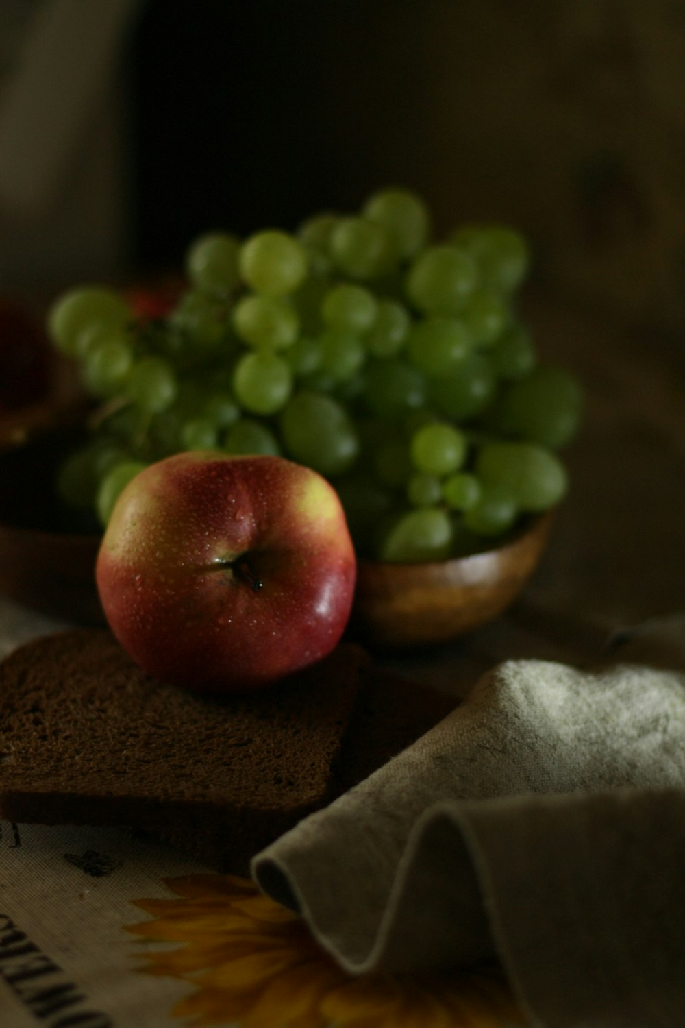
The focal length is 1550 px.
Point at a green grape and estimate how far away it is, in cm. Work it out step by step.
Pixel: (539, 407)
Edge pixels: (487, 423), (581, 395)
Size in the image = √((581 - 487)² + (423 - 395)²) = 98 px
Actual size ≈ 3.5 cm
Depth = focal length × actual size / size in the image = 1550 × 3.5 / 98 = 55.4 cm
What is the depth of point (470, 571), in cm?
47.1
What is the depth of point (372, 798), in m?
0.384
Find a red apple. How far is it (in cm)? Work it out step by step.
Pixel: (227, 571)
Edge pixels: (96, 577), (354, 563)
Size in the image = √((354 - 96)² + (577 - 563)²) = 258 px
Actual size ≈ 7.2 cm
Depth = focal length × actual size / size in the image = 1550 × 7.2 / 258 = 43.3 cm
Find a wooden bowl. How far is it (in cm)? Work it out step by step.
Pixel: (444, 590)
Edge pixels: (354, 623), (541, 553)
Size in the image = √((541 - 354)² + (623 - 553)²) = 200 px
Actual size ≈ 6.1 cm
Depth = focal length × actual size / size in the image = 1550 × 6.1 / 200 = 47.3 cm
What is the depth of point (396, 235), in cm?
53.3
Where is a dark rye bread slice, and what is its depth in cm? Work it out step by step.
Pixel: (353, 761)
Edge pixels: (195, 855), (436, 689)
Size in the image = √((436 - 195)² + (855 - 689)²) = 293 px
Actual size ≈ 8.1 cm
Depth = focal length × actual size / size in the image = 1550 × 8.1 / 293 = 42.8 cm
